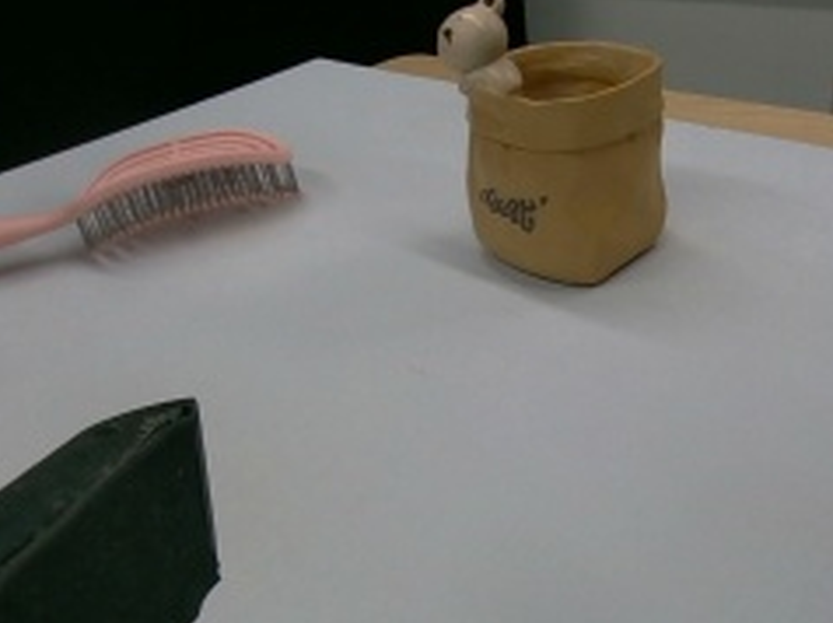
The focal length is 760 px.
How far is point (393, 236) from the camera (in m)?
0.37
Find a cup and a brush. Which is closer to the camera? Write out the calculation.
Cup: at (568, 162), depth ≈ 27.9 cm
Brush: at (113, 194), depth ≈ 39.9 cm
Depths: 27.9 < 39.9
Answer: cup
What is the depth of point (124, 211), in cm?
41.7
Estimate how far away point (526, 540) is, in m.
0.21
